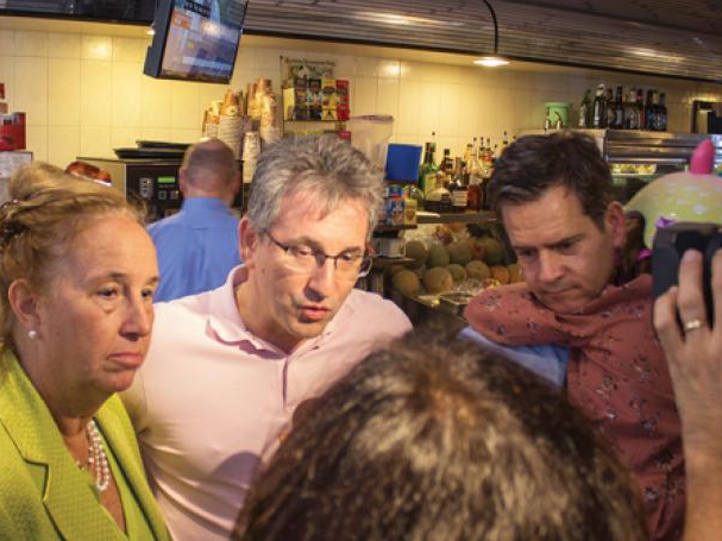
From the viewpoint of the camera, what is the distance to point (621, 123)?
21.5 ft

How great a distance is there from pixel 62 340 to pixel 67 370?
50 mm

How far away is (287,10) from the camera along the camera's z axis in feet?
14.4

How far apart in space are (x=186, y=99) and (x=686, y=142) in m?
3.69

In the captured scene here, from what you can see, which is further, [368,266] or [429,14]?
[429,14]

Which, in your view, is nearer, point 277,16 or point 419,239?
point 277,16

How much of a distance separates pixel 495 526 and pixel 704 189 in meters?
1.14

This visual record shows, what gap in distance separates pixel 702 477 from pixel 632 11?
6061 millimetres

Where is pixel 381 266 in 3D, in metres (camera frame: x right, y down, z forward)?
(0.11, -0.02, 4.86)

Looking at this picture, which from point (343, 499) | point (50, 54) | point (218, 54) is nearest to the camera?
point (343, 499)

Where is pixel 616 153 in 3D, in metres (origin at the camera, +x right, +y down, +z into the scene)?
(1.75, -0.80, 6.11)

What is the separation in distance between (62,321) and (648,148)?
5.52m

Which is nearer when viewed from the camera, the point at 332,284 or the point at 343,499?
the point at 343,499

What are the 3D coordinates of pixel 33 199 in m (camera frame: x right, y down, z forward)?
(-0.56, -0.12, 1.50)

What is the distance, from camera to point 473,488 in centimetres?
63

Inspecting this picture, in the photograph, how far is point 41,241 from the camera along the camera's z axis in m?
1.45

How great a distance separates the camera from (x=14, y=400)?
138 centimetres

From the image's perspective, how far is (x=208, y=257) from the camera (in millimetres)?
3528

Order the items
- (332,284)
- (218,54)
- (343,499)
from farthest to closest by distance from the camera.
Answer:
(218,54)
(332,284)
(343,499)

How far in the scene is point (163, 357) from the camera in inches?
68.8

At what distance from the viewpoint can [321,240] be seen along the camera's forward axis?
1734 mm

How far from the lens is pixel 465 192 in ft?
18.4

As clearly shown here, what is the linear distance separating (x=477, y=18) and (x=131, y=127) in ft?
6.76
